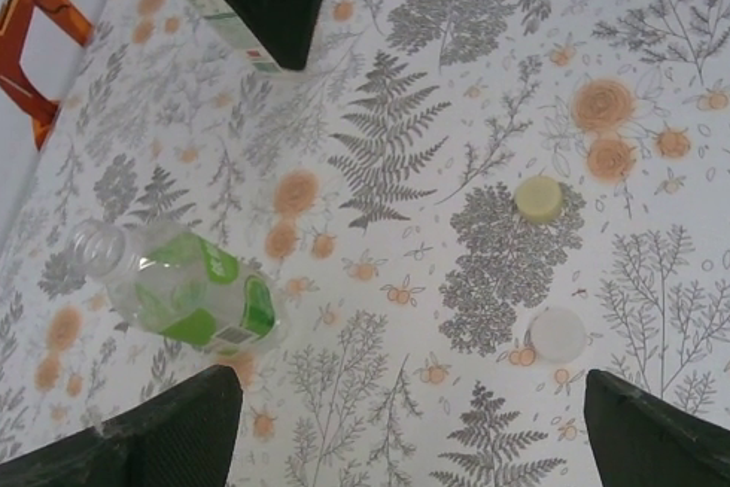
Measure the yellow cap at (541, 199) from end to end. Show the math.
Actual span ≈ 3.1 cm
Opposite edges: (514, 199), (562, 199)
Apparent span = 562 − 514 = 48 px
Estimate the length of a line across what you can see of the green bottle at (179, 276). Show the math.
Actual span ≈ 6.3 cm
Opposite edges: (161, 334), (193, 234)
Apparent span = √((193 − 161)² + (334 − 234)²) = 105 px
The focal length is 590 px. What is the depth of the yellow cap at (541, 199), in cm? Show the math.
Distance from the camera = focal length × actual span ÷ apparent span = 590 × 3.1 ÷ 48 = 38.1 cm
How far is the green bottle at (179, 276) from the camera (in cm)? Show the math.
Distance from the camera = focal length × actual span ÷ apparent span = 590 × 6.3 ÷ 105 = 35.4 cm
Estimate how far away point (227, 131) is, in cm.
51.7
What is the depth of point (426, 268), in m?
0.407
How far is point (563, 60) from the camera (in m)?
0.414
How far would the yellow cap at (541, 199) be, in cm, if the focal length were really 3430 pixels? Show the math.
Distance from the camera = focal length × actual span ÷ apparent span = 3430 × 3.1 ÷ 48 = 221.5 cm
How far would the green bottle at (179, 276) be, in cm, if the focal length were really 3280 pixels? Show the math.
Distance from the camera = focal length × actual span ÷ apparent span = 3280 × 6.3 ÷ 105 = 196.8 cm
